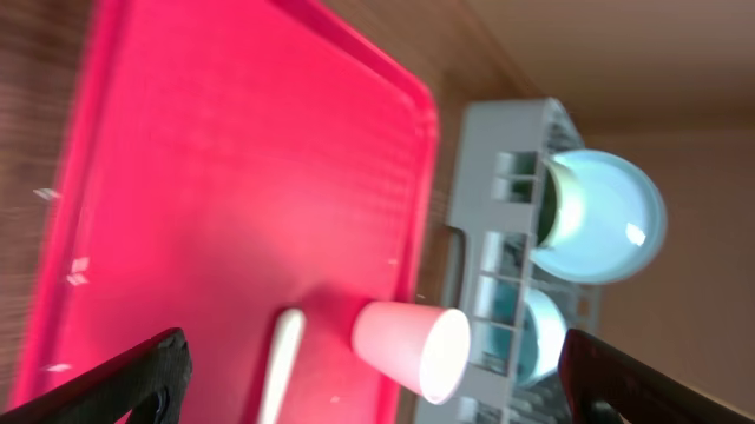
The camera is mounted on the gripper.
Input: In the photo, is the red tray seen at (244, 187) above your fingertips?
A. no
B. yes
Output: B
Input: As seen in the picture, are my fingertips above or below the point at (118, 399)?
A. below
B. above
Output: B
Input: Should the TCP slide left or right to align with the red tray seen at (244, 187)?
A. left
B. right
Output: A
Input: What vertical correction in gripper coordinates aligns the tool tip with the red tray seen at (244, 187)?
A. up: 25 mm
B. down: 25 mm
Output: B
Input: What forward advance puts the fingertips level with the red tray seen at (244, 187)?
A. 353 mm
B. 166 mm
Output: B
